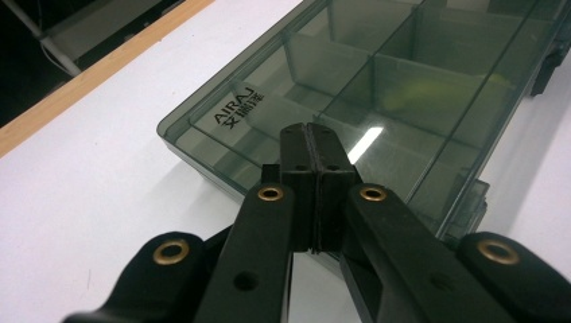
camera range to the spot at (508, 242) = 6 cm.
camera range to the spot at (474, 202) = 10 cm.
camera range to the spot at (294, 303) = 13 cm.
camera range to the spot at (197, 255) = 6 cm.
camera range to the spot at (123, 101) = 25 cm.
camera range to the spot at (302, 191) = 9 cm.
